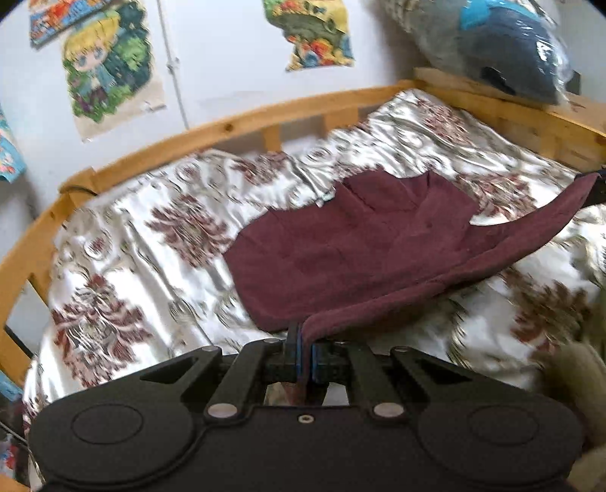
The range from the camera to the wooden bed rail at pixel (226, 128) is 24.9 in.
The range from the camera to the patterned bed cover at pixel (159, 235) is 16.7 in.
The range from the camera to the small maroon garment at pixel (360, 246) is 16.5 in.
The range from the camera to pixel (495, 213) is 17.0 in.
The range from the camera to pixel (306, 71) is 27.0 in.
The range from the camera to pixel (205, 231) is 19.6 in.
